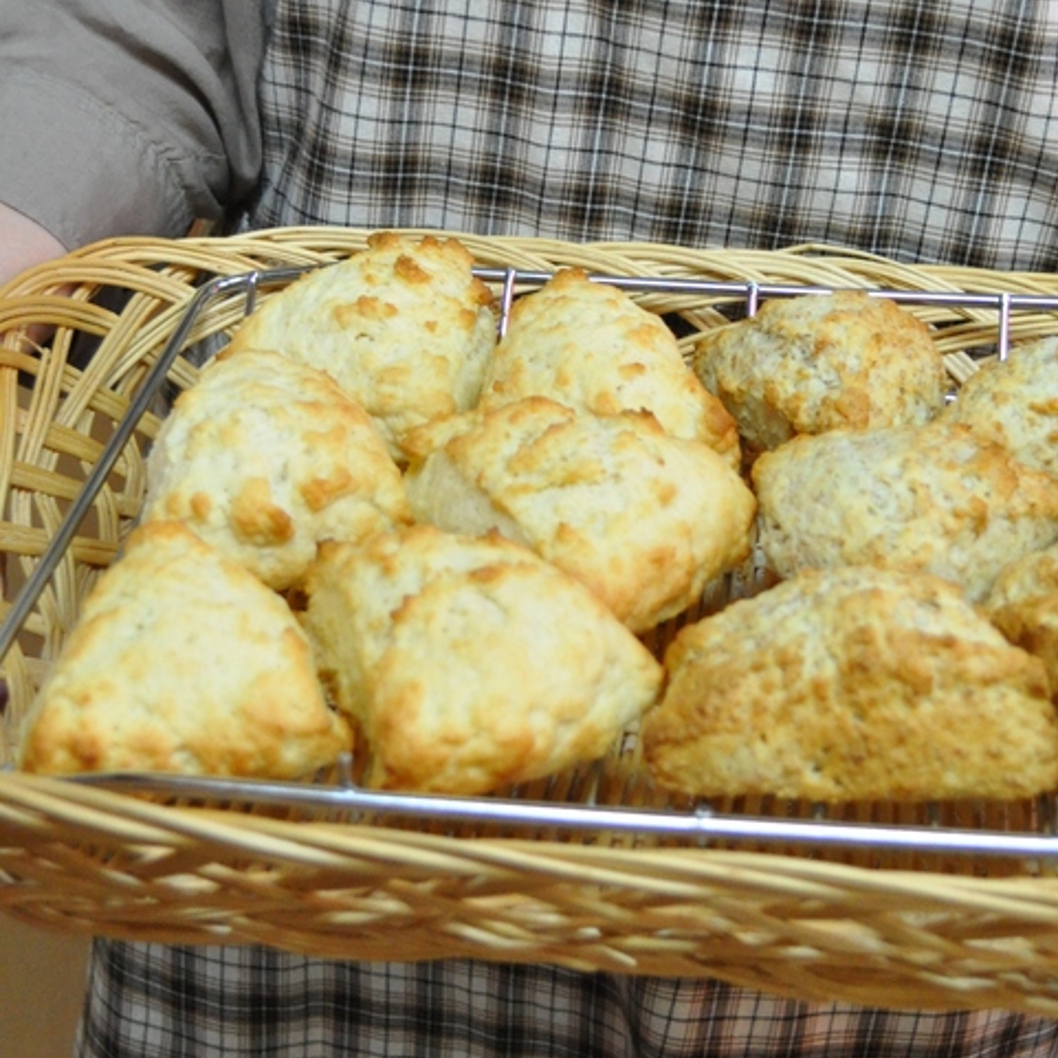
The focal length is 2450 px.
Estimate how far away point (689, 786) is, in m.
0.565
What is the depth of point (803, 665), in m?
0.562
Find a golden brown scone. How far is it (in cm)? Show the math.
Location: (854, 696)
Opposite edges: (665, 691), (1048, 704)
Size in pixels = sqrt((1048 - 665)**2 + (704 - 691)**2) = 383 px
Actual size ~ 8.8 cm
Distance from the camera = focal length * actual size / size in pixels = 2450 * 8.8 / 383 = 56.3 cm
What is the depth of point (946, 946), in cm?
51.6
